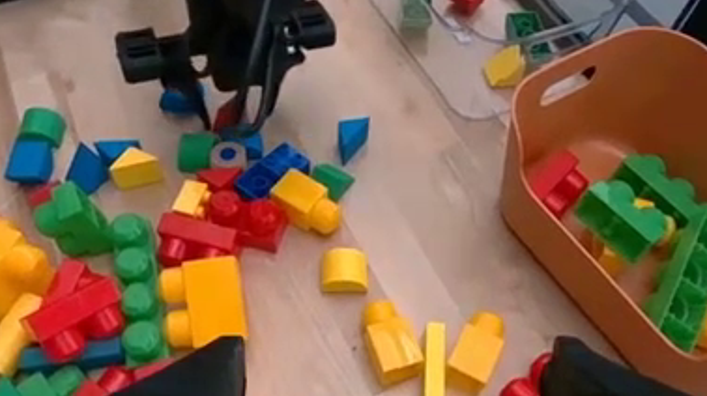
Input: Would the left arm have the shorter reach to the small blue block located at 28,165, if arms stood at the photo's left and right edges?
Output: yes
Input: A person stands in front of the camera, facing it. Which of their hands, left or right, is farther from the yellow block located at 481,337?
Output: right
Input: If the robot finishes with the yellow block located at 481,337 and moves on to the small blue block located at 28,165, is its sideways motion in the image to the right or left?
Output: left
Input: If the image is read out row by row starting from the top, is the yellow block located at 481,337 reached after the small blue block located at 28,165?
Output: yes
